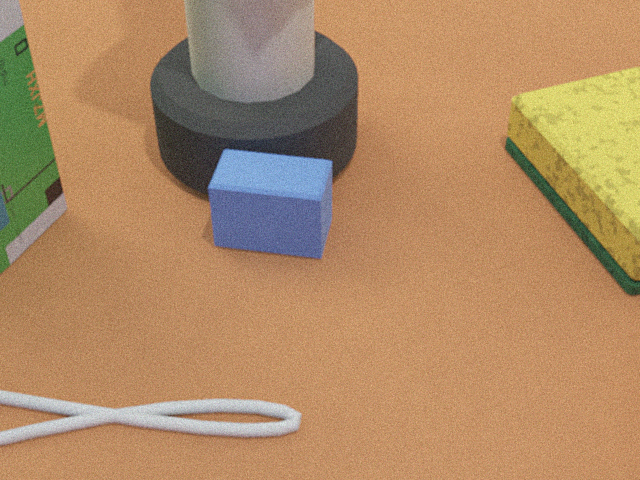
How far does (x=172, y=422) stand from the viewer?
28.1 centimetres

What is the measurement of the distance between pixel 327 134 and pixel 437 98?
3.04 inches

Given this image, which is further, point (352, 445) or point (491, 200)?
point (491, 200)

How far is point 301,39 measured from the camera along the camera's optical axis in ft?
1.10

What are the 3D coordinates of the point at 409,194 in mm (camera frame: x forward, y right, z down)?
(359, 32, -16)

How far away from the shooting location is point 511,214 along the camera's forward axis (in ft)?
1.15

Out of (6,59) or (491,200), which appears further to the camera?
(491,200)

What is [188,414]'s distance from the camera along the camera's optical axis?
0.943ft

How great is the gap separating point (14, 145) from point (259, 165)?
0.256 feet

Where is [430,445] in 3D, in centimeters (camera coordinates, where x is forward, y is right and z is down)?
(27.9, 3.1, 5.7)

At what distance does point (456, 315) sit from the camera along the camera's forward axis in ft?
1.03

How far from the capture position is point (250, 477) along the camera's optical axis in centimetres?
27.1

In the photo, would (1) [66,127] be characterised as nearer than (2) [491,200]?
No

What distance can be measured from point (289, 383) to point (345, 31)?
0.659ft

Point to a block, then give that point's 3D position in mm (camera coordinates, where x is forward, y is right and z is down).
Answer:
(271, 203), at (321, -16, -12)

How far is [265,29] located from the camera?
1.062 feet

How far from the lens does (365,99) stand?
0.40m

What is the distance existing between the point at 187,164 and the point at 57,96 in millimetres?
89
